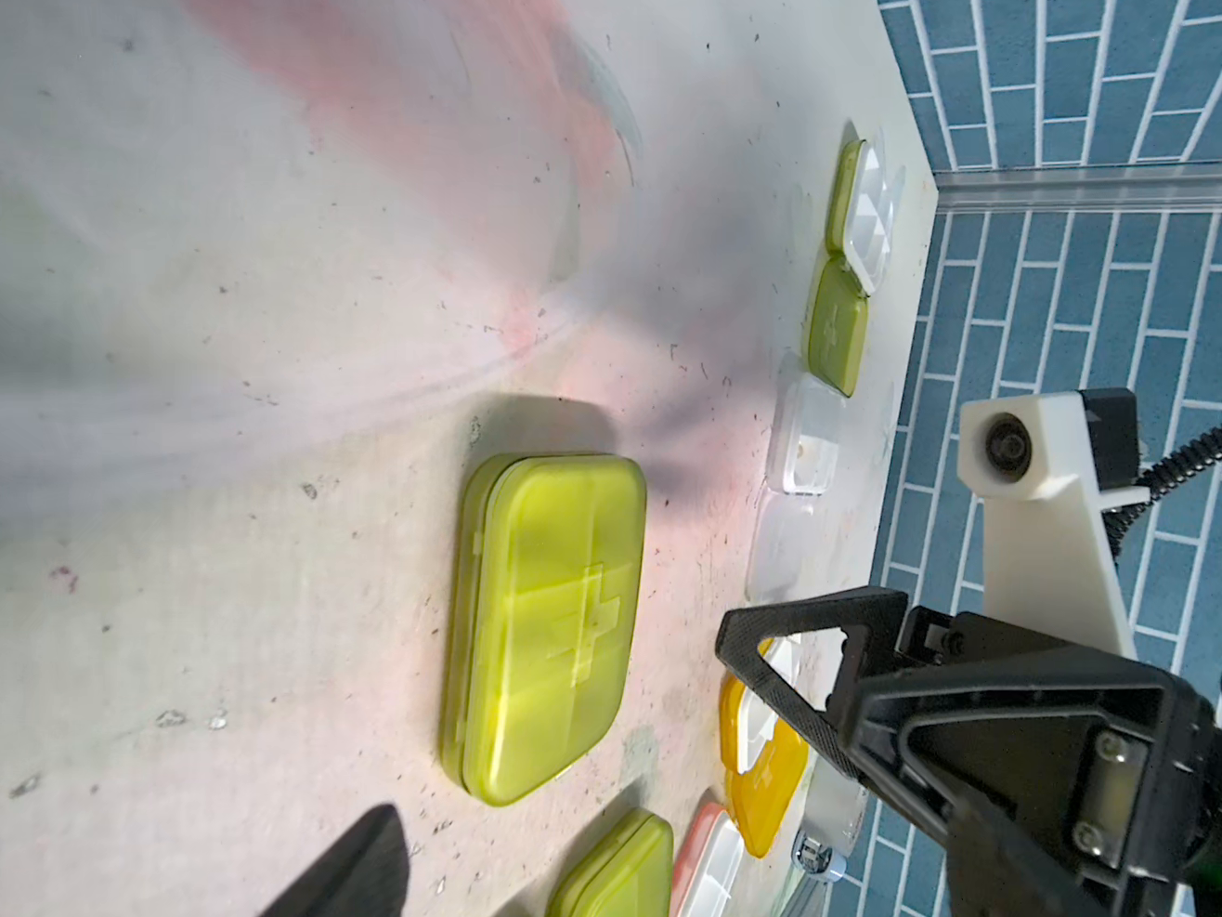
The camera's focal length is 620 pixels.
From the image, estimate how long the green lid at (551,514) really is. 10.0 centimeters
Tell me how far into the scene the green lid at (551,514) sits, measured from the camera. 18.4 centimeters
